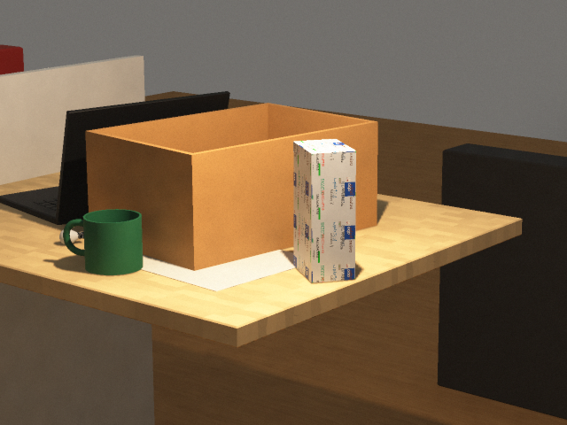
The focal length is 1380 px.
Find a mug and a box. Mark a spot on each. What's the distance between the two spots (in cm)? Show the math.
Mug: pixel (109, 241), depth ≈ 195.2 cm
Box: pixel (324, 210), depth ≈ 190.1 cm
Difference in the image plane ≈ 30.6 cm
Depth difference = 195.2 − 190.1 = 5.1 cm
Total distance = √(difference in the image plane² + depth difference²) = √(30.6² + 5.1²) = 31.0 cm
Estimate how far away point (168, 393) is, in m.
3.524
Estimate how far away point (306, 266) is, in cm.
194.2
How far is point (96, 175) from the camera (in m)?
2.127
